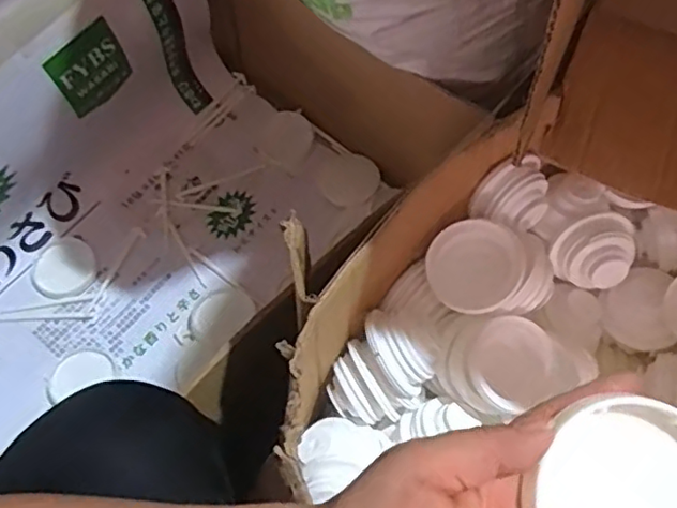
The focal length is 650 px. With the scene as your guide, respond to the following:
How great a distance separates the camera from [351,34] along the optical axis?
617mm

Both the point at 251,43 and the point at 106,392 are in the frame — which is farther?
the point at 251,43

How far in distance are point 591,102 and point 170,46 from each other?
1.759ft

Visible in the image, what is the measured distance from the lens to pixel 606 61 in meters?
0.482

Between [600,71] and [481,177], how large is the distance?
0.378 feet

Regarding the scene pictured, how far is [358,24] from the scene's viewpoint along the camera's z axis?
23.58 inches

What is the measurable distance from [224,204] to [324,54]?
254 mm

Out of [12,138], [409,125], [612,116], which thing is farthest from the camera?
[409,125]

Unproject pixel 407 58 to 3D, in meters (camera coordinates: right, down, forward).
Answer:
(0.068, -0.194, 0.643)

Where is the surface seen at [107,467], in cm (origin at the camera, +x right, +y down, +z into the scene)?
(-13.8, 12.8, 38.9)

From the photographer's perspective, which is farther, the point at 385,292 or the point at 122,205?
the point at 122,205

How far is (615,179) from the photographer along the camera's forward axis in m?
0.435

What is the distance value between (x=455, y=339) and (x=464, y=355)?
20 millimetres

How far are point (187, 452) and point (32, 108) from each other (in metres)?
0.449

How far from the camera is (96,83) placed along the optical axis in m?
0.724

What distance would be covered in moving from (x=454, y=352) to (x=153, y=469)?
0.246 m

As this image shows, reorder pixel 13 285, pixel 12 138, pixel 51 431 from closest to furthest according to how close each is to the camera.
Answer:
1. pixel 51 431
2. pixel 12 138
3. pixel 13 285

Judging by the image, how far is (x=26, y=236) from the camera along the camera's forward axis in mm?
796

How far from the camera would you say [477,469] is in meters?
0.241

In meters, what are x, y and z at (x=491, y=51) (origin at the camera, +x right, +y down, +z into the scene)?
(0.149, -0.197, 0.634)

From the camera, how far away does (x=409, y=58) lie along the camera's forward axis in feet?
2.108

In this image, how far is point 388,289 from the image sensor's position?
20.93 inches

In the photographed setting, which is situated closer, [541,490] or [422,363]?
[541,490]
